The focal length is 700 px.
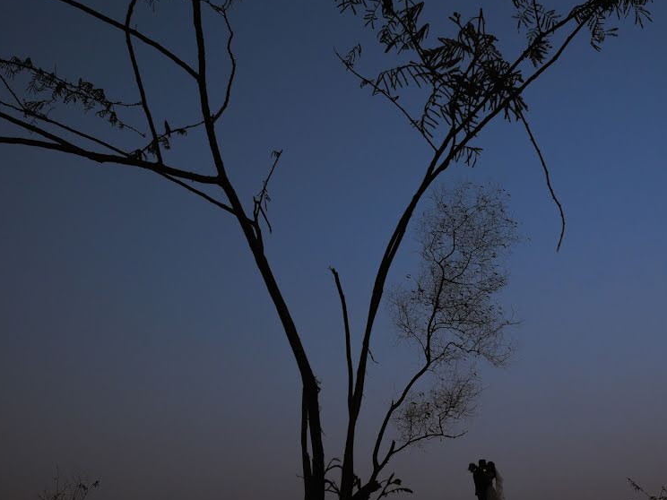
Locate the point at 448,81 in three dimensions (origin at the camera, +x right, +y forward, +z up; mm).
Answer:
(327, 1973, 479)

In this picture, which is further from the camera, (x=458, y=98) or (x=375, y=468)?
(x=375, y=468)

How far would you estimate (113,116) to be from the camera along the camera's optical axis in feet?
7.65

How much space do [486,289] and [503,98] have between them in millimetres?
2762

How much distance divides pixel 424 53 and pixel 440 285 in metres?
2.89

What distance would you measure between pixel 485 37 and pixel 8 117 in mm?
1259

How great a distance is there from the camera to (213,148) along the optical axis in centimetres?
156

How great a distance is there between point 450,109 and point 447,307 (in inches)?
119

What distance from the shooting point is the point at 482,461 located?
7.65m

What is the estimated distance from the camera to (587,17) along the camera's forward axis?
2.01m

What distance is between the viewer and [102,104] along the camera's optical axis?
231 cm

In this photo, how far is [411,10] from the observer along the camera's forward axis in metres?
2.05

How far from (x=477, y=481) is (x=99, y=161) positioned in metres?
6.97

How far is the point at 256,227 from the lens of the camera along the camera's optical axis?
1.60 m

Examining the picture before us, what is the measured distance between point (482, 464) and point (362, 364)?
6.51m

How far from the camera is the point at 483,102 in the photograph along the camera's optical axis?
1893 millimetres

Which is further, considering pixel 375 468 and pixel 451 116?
pixel 375 468

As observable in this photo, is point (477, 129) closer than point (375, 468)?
Yes

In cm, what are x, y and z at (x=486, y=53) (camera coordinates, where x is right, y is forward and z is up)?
(43, 196, 55)

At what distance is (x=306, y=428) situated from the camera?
154 centimetres

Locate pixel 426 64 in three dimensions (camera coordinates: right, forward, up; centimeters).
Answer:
(27, 199, 53)
